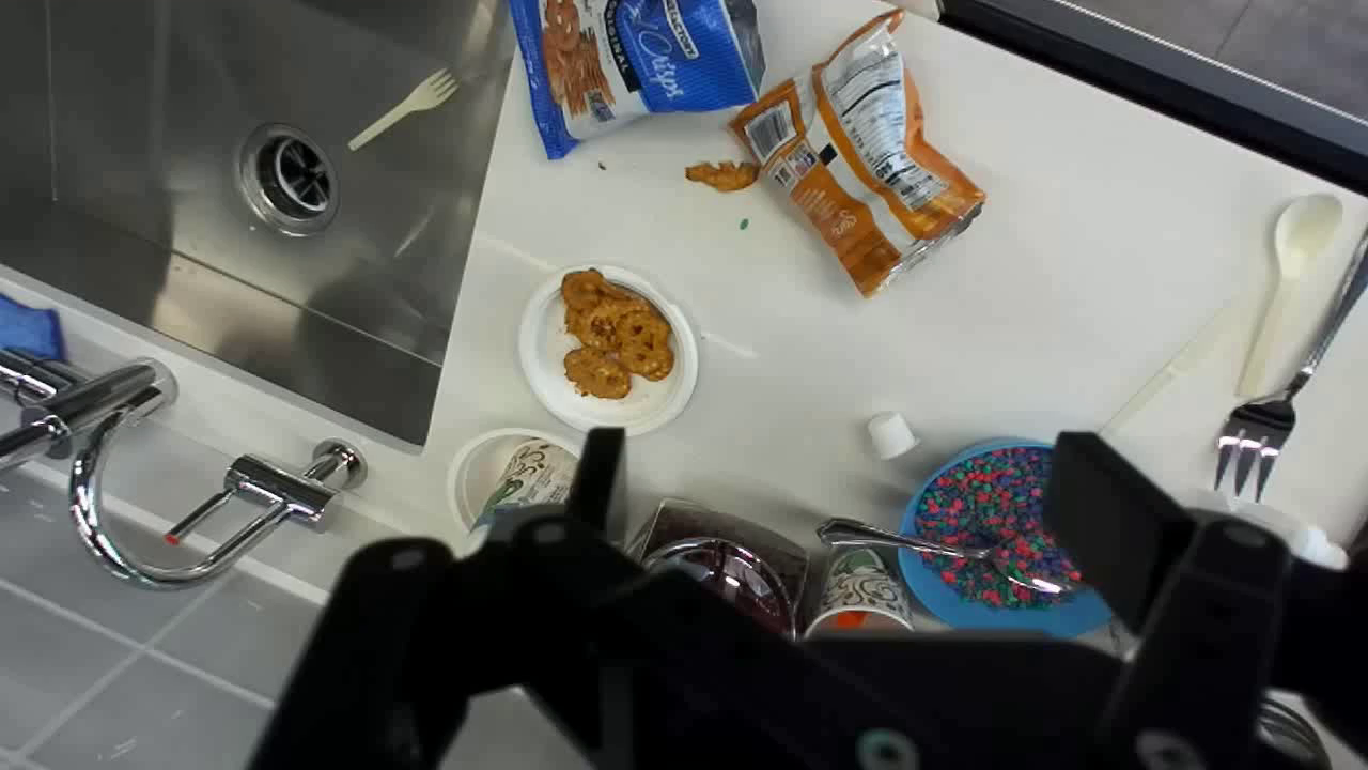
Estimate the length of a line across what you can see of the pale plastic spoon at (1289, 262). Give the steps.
Real size ≈ 11.6 cm
Endpoints: (1246, 360), (1321, 193)
Size in pixels = √((1321 − 1246)² + (360 − 193)²) = 183 px
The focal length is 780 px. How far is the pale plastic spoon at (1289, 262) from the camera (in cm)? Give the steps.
Distance from the camera = focal length × real size ÷ size in pixels = 780 × 11.6 ÷ 183 = 49.4 cm
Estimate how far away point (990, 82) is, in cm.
51.6
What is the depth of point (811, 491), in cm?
66.7
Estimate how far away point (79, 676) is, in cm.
71.3
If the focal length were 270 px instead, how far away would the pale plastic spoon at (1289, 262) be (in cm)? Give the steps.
Distance from the camera = focal length × real size ÷ size in pixels = 270 × 11.6 ÷ 183 = 17.1 cm
